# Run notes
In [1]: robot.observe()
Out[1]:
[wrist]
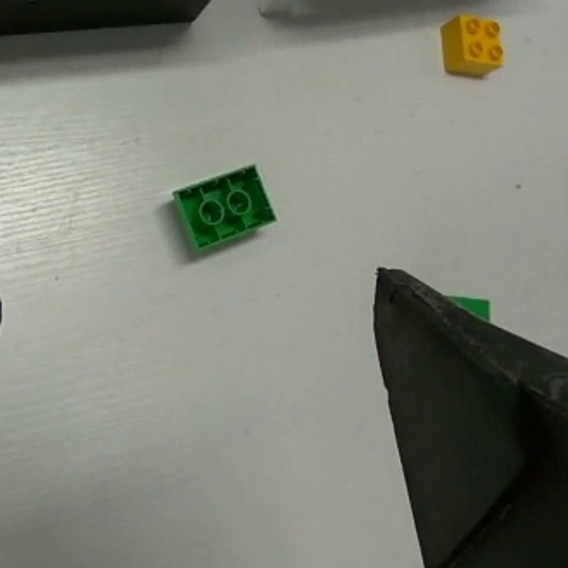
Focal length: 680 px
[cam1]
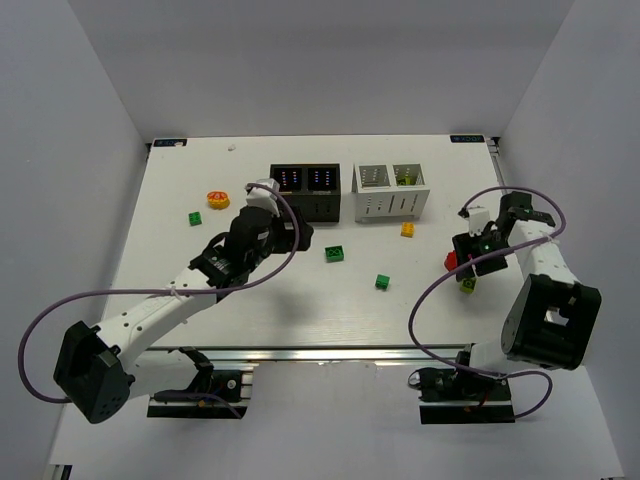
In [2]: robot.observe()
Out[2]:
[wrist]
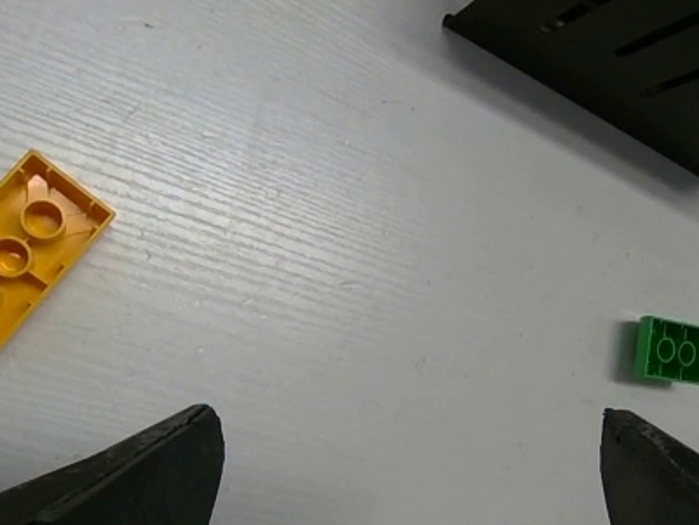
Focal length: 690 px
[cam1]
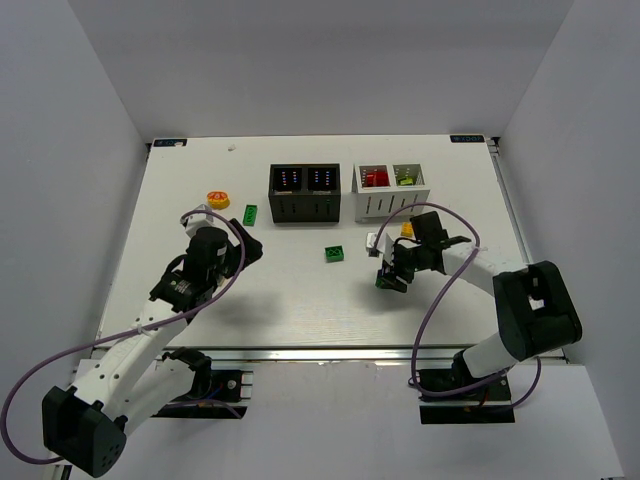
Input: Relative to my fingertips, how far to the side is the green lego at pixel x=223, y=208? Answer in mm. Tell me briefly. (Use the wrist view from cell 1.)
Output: It comes to 12 millimetres right.
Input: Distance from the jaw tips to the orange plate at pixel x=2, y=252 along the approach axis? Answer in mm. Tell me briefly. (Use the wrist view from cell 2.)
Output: 80 millimetres more.
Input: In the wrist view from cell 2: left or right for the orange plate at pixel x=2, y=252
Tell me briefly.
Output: The answer is left.
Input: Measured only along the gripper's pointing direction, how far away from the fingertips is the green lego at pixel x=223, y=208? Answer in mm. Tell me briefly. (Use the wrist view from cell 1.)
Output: Roughly 135 millimetres.
